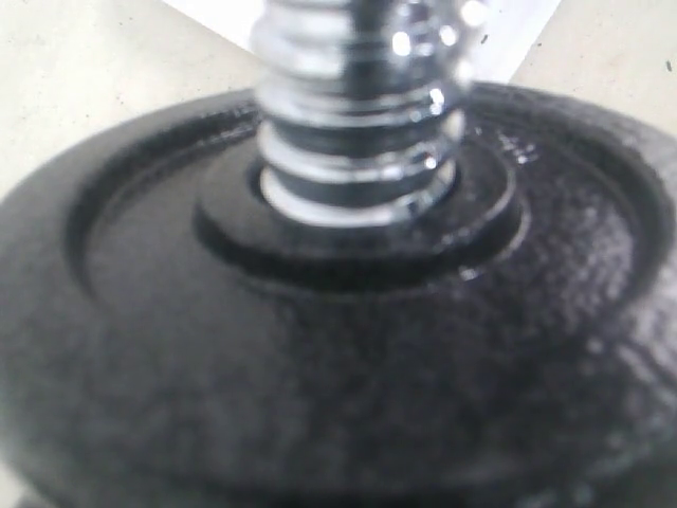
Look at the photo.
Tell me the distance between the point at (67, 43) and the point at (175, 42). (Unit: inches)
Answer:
The distance is about 2.5 inches.
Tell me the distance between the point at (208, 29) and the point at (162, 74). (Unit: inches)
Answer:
The distance is about 1.3 inches.
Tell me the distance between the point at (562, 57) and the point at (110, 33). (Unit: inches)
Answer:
The distance is about 9.0 inches.
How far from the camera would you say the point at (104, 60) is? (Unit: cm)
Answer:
28.1 centimetres, roughly.
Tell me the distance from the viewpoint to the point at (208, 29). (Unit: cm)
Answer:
27.1 centimetres or so.
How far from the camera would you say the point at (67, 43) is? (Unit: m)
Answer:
The depth is 0.285 metres.
